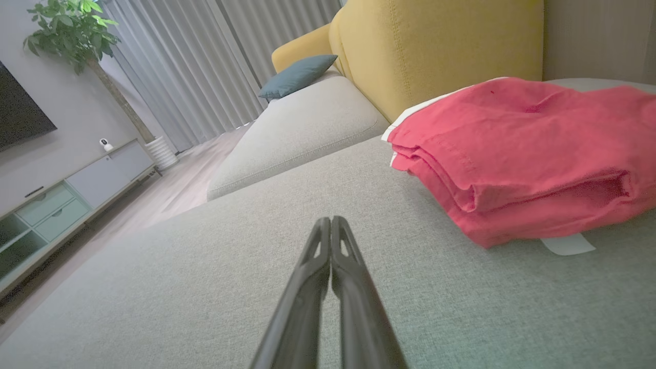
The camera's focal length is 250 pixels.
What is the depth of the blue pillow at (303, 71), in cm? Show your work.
Actual span: about 53.2 cm
Endpoints: (265, 97), (331, 54)
Span in the image = sqrt((331 - 265)^2 + (97 - 54)^2) = 79 px
Distance = focal length * actual span / span in the image = 250 * 53.2 / 79 = 168.4 cm
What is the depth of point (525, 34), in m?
0.463
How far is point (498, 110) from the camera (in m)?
0.203
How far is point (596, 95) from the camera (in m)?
0.214
